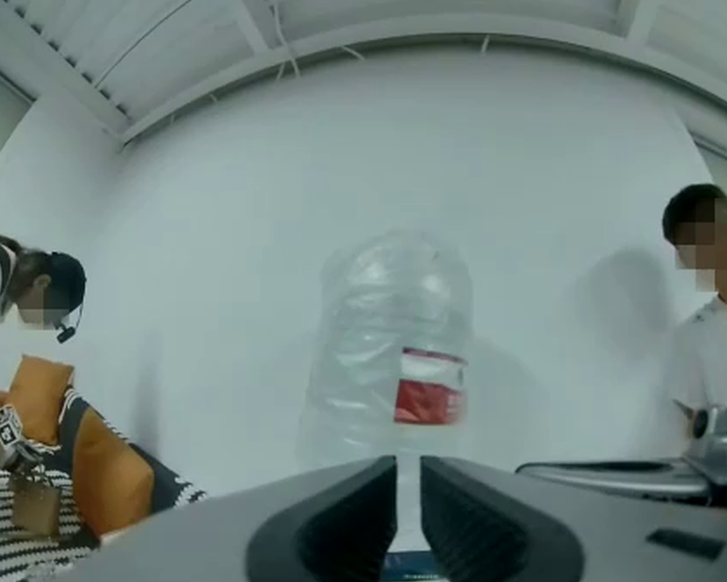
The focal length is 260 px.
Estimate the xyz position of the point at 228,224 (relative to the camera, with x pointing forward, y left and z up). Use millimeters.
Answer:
(1012, 533, 265)

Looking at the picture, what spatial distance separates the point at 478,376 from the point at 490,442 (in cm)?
15.4

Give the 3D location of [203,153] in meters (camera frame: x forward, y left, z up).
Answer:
(1.363, 0.910, 0.780)

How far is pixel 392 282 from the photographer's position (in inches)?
14.34

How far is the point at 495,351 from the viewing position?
54.1 cm

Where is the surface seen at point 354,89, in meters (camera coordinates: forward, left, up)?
(1.154, 0.075, 0.975)

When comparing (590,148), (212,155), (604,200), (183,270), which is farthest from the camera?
(212,155)

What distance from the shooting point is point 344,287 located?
0.391 metres

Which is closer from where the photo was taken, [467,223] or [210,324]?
[467,223]

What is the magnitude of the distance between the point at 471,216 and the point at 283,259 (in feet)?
1.907

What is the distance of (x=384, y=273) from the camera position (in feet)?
1.219

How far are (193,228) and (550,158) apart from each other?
1.407 m

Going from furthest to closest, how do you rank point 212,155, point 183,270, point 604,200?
point 212,155 → point 183,270 → point 604,200

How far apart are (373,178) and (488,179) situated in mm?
368

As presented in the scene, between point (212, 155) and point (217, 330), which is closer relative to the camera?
point (217, 330)

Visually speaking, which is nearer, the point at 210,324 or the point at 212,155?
the point at 210,324

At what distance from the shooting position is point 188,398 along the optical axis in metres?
0.780

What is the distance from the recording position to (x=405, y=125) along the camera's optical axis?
936mm

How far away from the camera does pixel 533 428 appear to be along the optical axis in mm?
447

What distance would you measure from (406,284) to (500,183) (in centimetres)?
59.7

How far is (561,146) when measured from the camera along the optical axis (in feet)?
2.338

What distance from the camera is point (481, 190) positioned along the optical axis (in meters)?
0.726

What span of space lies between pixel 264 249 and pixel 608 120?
4.646ft
